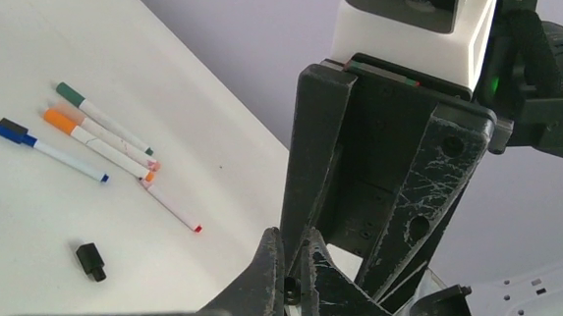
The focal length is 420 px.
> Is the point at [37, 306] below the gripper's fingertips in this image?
Yes.
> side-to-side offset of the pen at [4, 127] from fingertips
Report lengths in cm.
Left by 26.4 cm.
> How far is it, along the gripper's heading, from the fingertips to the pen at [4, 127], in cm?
Approx. 20.3 cm.
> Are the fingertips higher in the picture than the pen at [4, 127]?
No.
